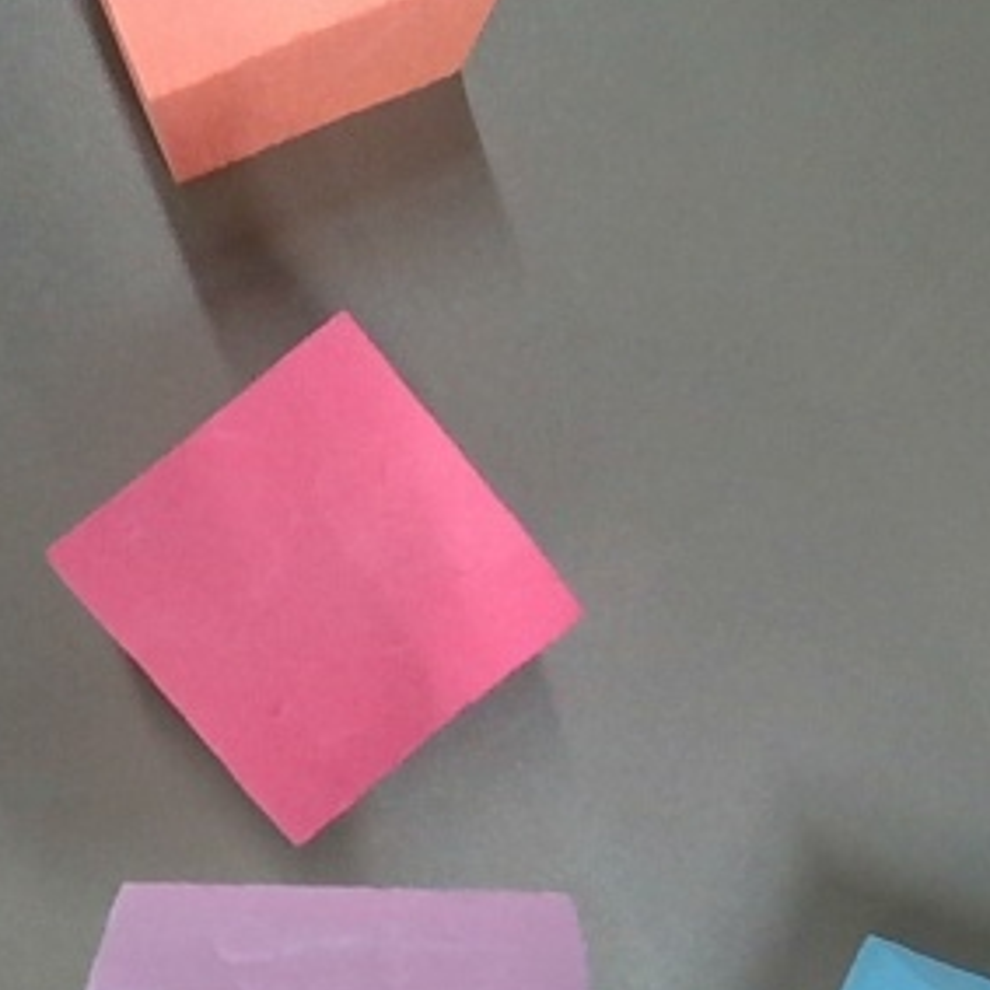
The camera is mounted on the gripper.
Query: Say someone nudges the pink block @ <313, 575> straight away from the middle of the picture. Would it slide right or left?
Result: left
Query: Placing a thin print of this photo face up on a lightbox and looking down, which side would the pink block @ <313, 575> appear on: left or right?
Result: left
